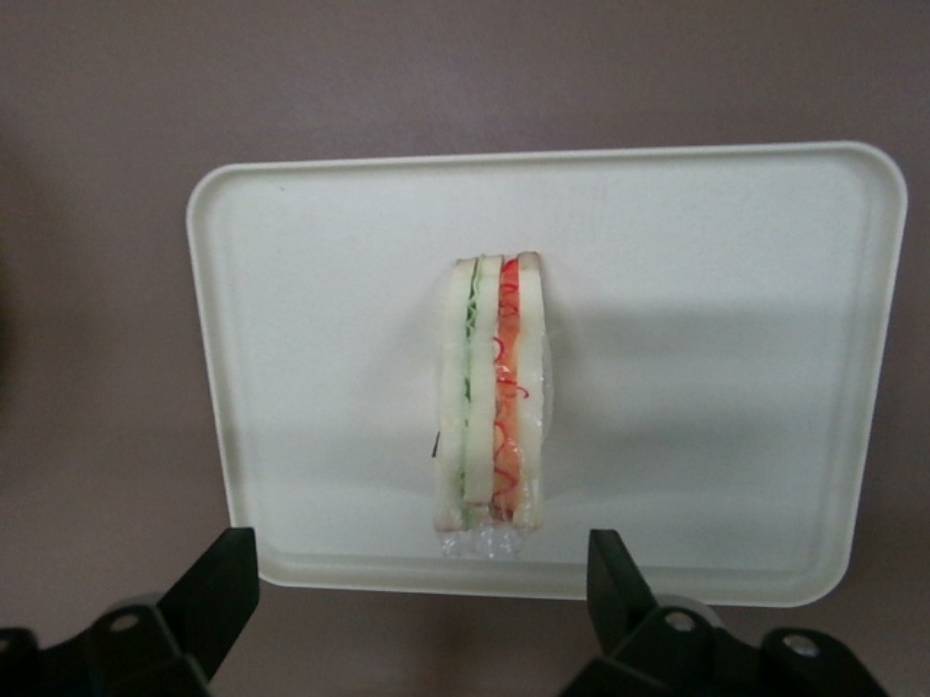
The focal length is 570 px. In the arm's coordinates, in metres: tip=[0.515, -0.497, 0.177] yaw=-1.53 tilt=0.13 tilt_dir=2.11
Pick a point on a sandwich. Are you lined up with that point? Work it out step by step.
Sandwich: at (491, 407)
Spot straight below the gripper: (464, 423)
Error right in the picture ≈ 0.012 m
Error up in the picture ≈ 0.007 m
Picture right, in the arm's axes = (cos(yaw), sin(yaw)) = (cos(-1.53), sin(-1.53)) = (0.041, -0.999)
Picture up, in the arm's axes = (-sin(yaw), cos(yaw)) = (0.999, 0.041)
Move = error right × picture right + error up × picture up = 0.012 × (0.041, -0.999) + 0.007 × (0.999, 0.041) = (0.007, -0.012) m
Target = tip + move = (0.515, -0.497) + (0.007, -0.012) = (0.522, -0.509) m
Length of the move = √(0.007² + (-0.012)²) = 0.014 m
Lined up (within 0.02 m)? 0.014 < 0.02, so yes
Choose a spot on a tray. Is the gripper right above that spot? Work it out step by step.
Tray: at (727, 363)
Spot straight below the gripper: (464, 423)
Error right in the picture ≈ 0.140 m
Error up in the picture ≈ 0.011 m
Picture right, in the arm's axes = (cos(yaw), sin(yaw)) = (cos(-1.53), sin(-1.53)) = (0.041, -0.999)
Picture up, in the arm's axes = (-sin(yaw), cos(yaw)) = (0.999, 0.041)
Move = error right × picture right + error up × picture up = 0.140 × (0.041, -0.999) + 0.011 × (0.999, 0.041) = (0.017, -0.139) m
Target = tip + move = (0.515, -0.497) + (0.017, -0.139) = (0.532, -0.636) m
Length of the move = √(0.017² + (-0.139)²) = 0.140 m
Lined up (within 0.02 m)? 0.140 ≥ 0.02, so no
